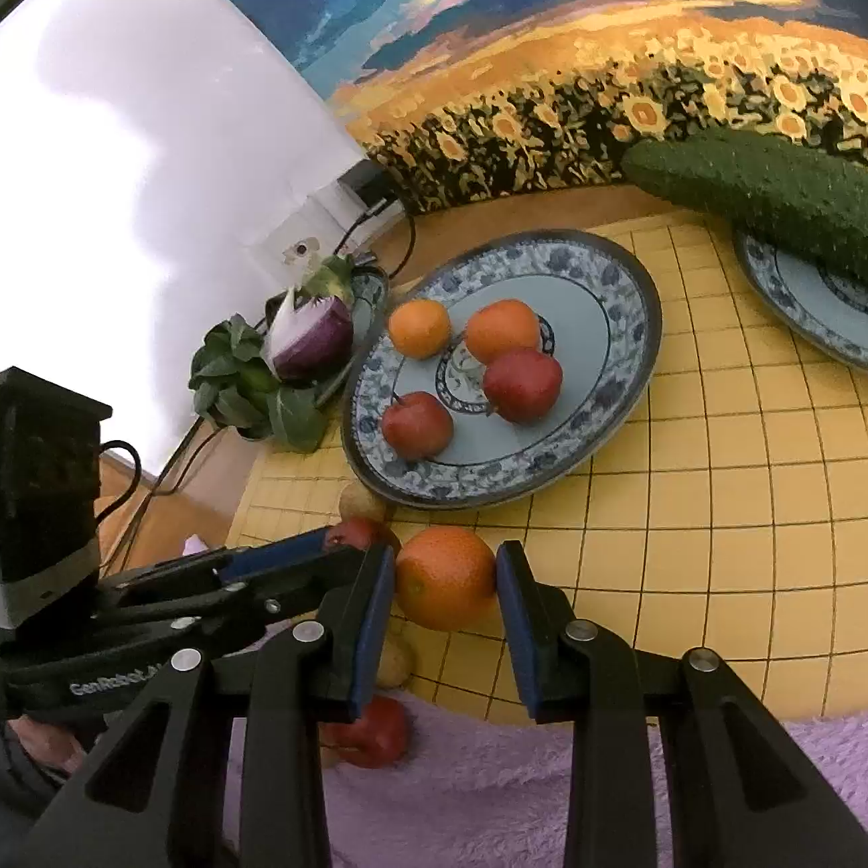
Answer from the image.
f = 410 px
Scanning upward from the bottom edge of the image, which of the red apple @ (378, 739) or the red apple-like fruit @ (414, 424) do you hit last? the red apple-like fruit
If objects were handed over in order from the top of the image to the bottom, which of the red apple-like fruit @ (414, 424) or the sunflower painting would be handed over first? the sunflower painting
Suppose two grippers wait at opposite side edges of the image. Which one, left or right, has the shorter reach to the small plate @ (593, 298)? right
